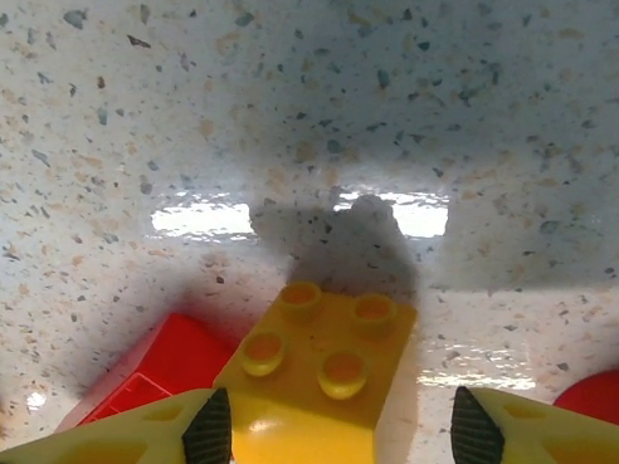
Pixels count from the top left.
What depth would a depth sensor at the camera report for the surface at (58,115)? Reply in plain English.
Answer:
The camera is 0.102 meters from the surface at (58,115).
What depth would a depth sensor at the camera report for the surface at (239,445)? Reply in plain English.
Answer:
The camera is 0.096 meters from the surface at (239,445).
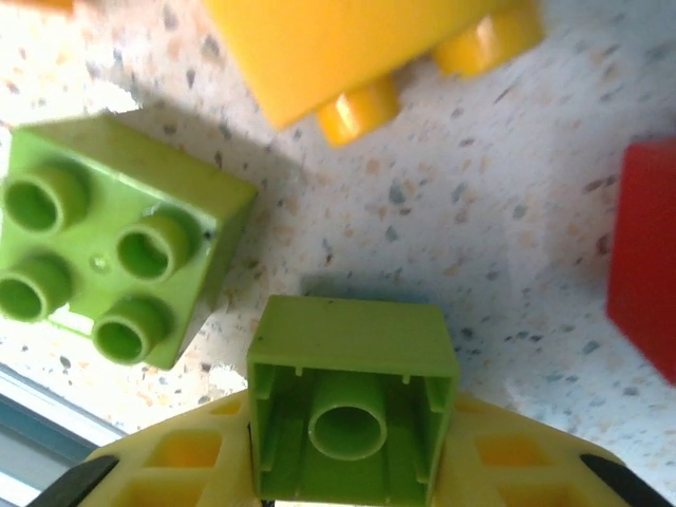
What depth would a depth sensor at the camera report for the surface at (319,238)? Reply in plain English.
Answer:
The camera is 0.079 meters from the surface at (319,238).
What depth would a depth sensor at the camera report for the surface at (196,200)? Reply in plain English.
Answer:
The camera is 0.061 meters from the surface at (196,200).
